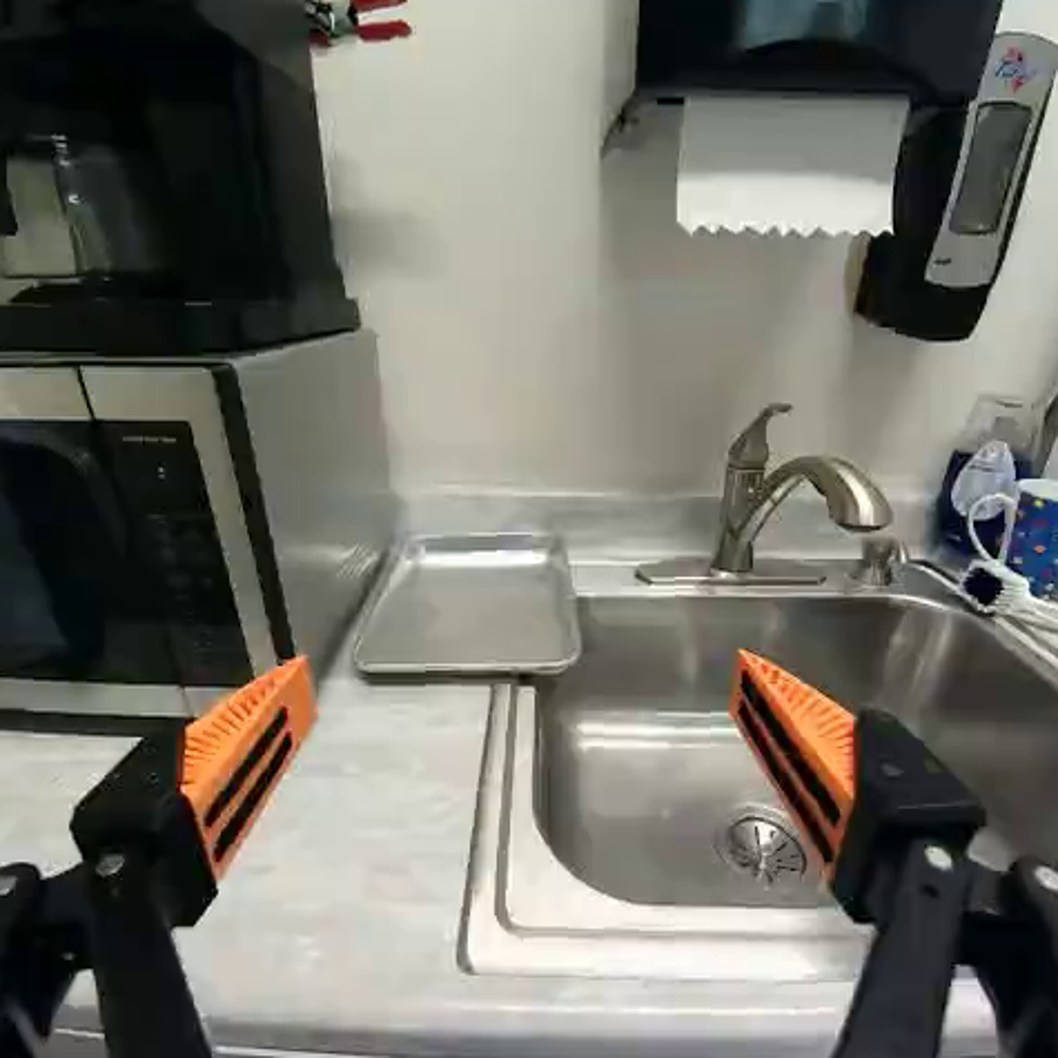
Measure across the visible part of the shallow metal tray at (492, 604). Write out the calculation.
Physical size ≈ 24.6 cm
Endpoints: (373, 604), (573, 604)
Size in pixels = 573 - 373 = 200 px
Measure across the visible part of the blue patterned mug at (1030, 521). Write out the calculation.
Physical size ≈ 11.5 cm
Endpoints: (1007, 564), (1053, 480)
Size in pixels = √((1053 - 1007)² + (564 - 480)²) = 96 px
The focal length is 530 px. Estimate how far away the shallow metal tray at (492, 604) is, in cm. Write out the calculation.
Distance = focal length · physical size / size in pixels = 530 · 24.6 / 200 = 65.2 cm
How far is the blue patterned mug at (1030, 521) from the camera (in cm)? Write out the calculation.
Distance = focal length · physical size / size in pixels = 530 · 11.5 / 96 = 63.5 cm
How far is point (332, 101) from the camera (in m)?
0.612
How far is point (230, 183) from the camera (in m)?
0.433
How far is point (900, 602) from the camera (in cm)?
69.4
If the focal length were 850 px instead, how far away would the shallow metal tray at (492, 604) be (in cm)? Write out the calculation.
Distance = focal length · physical size / size in pixels = 850 · 24.6 / 200 = 104.5 cm
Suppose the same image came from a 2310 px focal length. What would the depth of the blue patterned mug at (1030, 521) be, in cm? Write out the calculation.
Distance = focal length · physical size / size in pixels = 2310 · 11.5 / 96 = 276.7 cm
